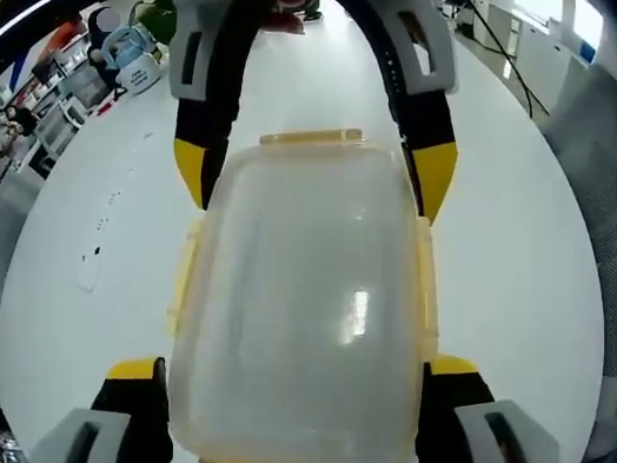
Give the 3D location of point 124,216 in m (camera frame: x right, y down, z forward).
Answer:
(-0.224, -0.022, 0.244)

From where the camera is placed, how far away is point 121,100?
0.516 m

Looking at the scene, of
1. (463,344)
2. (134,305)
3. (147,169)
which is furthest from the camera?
(147,169)

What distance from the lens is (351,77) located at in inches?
11.84

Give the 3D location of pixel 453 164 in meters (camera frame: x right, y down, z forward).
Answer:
(0.065, -0.030, 0.095)

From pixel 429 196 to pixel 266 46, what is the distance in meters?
0.525

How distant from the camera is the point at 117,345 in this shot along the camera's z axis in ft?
0.542

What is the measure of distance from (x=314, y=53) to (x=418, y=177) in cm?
39.6

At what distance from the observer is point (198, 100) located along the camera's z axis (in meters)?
0.100

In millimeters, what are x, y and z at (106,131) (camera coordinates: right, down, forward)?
(-478, -252, 418)

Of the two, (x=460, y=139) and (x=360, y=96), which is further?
(x=360, y=96)

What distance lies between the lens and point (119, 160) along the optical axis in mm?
316

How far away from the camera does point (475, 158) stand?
20.4 cm

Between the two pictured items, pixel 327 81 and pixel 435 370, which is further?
pixel 327 81

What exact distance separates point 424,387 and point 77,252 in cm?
40.4

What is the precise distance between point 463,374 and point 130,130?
0.563m

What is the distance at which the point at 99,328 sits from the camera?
17.6 centimetres

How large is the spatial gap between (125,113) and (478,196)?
68.9 centimetres

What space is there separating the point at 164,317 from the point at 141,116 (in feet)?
1.425

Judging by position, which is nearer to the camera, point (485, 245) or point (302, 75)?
point (485, 245)

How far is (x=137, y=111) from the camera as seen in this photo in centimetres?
41.3

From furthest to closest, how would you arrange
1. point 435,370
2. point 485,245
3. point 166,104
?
1. point 166,104
2. point 485,245
3. point 435,370

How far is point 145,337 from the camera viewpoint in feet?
0.548
